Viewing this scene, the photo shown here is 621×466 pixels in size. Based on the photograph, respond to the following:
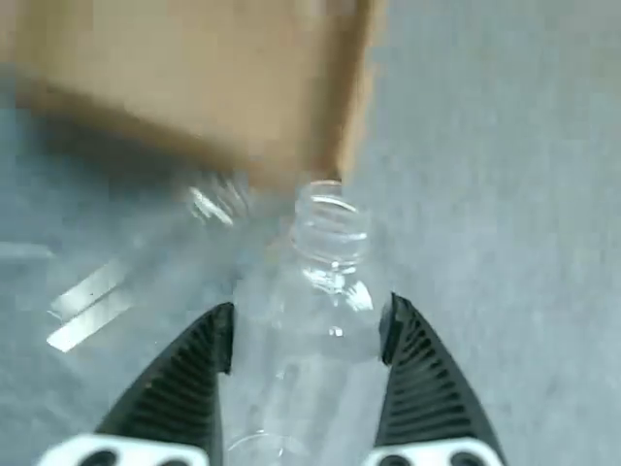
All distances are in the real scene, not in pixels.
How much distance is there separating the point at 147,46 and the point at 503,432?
277 mm

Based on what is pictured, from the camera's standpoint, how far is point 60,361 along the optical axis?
190mm

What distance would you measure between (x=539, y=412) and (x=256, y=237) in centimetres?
18.6

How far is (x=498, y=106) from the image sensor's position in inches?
11.11

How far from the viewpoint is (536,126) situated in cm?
28.8

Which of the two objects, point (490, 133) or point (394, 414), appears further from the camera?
point (490, 133)

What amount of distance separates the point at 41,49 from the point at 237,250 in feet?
0.427

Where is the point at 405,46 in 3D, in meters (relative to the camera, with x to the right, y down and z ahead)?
(0.051, -0.115, 0.270)

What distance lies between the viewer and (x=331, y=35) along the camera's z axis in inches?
10.03

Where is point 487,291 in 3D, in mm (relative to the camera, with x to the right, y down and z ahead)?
(96, 34, 253)

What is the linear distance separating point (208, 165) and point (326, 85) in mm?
82

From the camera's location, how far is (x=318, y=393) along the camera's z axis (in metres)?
0.159

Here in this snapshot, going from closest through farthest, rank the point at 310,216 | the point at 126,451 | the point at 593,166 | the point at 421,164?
the point at 126,451
the point at 310,216
the point at 421,164
the point at 593,166

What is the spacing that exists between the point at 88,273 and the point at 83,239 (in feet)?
0.052

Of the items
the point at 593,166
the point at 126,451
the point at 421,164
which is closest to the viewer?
the point at 126,451

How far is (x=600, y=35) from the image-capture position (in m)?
0.322

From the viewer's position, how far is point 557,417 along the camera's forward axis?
0.249 m

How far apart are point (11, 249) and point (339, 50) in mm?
194

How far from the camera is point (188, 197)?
217 mm

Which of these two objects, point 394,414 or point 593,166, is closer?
point 394,414

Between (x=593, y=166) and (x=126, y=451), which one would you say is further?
(x=593, y=166)

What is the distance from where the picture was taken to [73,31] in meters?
0.214

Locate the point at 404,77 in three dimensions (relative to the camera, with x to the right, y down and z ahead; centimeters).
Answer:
(5.0, -9.5, 26.6)
